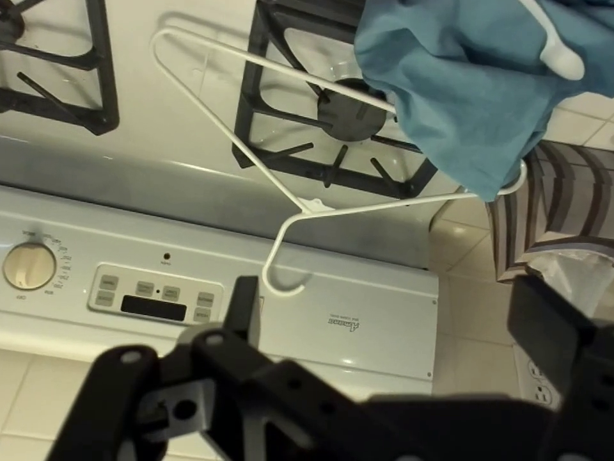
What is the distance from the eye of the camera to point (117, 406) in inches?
3.52

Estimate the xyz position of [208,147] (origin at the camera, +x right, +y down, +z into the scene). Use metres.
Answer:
(-0.130, -0.109, 0.614)

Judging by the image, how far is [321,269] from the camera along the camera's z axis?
604 millimetres

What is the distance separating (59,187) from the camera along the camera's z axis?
0.600 metres

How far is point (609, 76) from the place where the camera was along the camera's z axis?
398mm

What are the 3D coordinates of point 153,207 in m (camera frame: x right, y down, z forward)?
(-0.207, -0.032, 0.632)

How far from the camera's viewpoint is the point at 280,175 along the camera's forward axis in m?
0.646

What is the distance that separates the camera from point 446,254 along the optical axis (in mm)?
773

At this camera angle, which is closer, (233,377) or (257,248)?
(233,377)

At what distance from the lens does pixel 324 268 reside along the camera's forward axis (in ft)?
1.986

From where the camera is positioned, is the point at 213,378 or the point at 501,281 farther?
the point at 501,281

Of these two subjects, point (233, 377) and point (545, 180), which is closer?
point (233, 377)

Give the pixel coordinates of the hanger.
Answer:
(309, 210)

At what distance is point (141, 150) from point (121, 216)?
115mm

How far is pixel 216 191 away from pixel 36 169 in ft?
0.761

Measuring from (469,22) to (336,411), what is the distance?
0.358 m

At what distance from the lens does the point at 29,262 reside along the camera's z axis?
20.36 inches

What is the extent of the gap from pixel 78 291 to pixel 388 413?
51.6 centimetres
